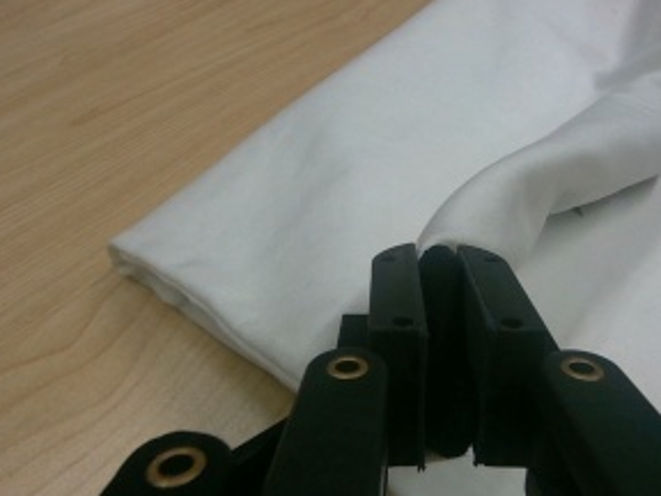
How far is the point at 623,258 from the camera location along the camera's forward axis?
0.575 feet

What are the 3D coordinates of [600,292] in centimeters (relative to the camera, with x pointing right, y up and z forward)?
(9.5, -1.6, 16.6)

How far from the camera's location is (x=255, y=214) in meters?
0.193

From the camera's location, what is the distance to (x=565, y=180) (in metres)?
0.155

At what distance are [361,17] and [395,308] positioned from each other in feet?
0.922

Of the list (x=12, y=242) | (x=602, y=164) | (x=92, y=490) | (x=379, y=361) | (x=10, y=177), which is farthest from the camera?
(x=10, y=177)

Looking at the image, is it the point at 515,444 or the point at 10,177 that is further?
the point at 10,177

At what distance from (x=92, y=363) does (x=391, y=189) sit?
0.385ft

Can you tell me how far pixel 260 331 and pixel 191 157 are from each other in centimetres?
11.3

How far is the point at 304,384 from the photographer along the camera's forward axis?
67 millimetres

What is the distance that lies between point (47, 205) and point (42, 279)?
0.131ft

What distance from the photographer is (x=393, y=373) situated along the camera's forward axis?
74mm

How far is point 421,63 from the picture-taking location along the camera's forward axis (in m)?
0.250

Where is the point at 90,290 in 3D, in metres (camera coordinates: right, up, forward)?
(-0.082, -0.015, 0.183)

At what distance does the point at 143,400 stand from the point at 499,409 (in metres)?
0.116

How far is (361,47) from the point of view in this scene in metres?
0.288

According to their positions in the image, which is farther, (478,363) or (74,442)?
(74,442)

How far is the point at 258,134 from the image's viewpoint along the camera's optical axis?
22.5cm

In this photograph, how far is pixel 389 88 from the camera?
0.237 meters

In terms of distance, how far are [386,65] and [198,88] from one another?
0.098 m

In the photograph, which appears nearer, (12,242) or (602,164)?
(602,164)

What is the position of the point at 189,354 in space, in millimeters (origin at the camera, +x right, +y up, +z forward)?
(-44, -34, 162)

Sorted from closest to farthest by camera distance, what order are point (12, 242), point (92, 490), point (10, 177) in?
1. point (92, 490)
2. point (12, 242)
3. point (10, 177)
